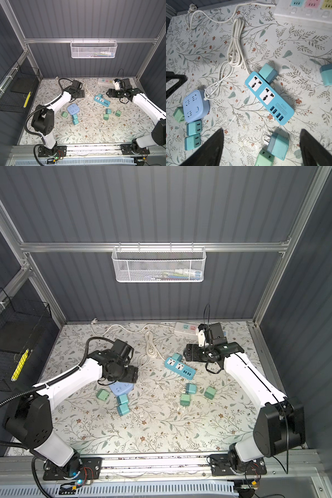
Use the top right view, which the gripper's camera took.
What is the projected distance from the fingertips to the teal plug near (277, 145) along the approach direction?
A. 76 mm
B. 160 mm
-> A
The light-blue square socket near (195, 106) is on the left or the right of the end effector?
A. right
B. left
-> B
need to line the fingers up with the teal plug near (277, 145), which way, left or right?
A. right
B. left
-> A
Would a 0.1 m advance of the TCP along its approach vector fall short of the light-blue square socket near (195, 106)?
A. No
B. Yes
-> B
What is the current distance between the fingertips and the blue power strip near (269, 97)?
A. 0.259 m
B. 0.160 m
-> B
